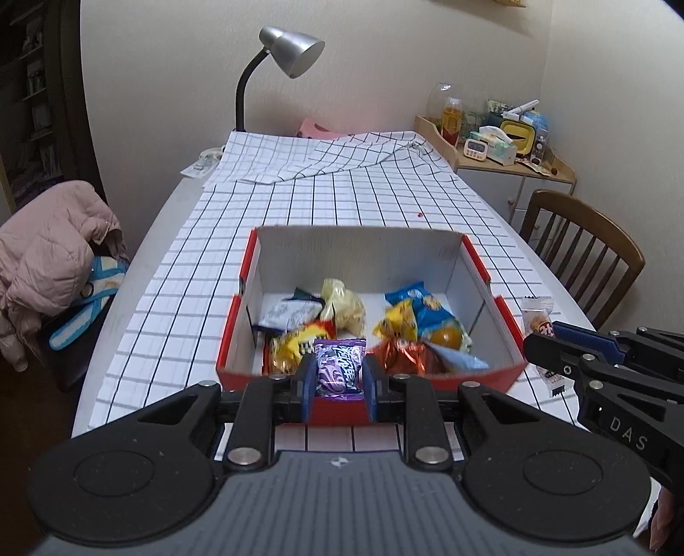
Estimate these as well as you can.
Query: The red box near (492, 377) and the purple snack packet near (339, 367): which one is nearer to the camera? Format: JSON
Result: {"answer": "purple snack packet"}
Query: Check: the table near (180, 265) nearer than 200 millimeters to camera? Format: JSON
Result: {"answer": false}
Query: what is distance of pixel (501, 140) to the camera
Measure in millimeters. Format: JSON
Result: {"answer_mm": 899}
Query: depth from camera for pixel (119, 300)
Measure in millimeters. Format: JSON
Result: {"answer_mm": 417}
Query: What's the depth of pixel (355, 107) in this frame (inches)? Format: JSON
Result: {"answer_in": 40.1}
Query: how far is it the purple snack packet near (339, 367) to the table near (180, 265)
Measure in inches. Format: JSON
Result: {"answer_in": 17.2}
